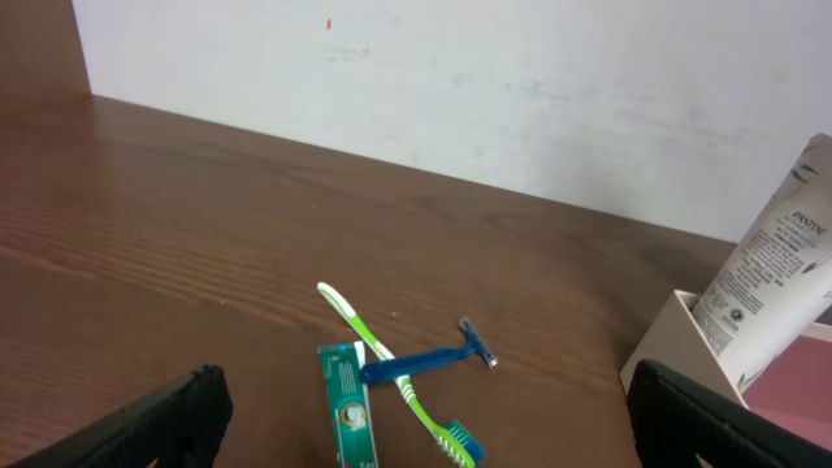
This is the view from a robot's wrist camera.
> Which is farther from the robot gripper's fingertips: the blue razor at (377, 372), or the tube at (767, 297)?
The tube
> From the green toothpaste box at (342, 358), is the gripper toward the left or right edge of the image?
Right
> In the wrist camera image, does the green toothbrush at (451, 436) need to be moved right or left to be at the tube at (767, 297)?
Right
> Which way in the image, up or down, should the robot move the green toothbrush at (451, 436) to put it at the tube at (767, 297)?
Up
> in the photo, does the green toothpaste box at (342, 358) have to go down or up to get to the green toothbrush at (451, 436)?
Down
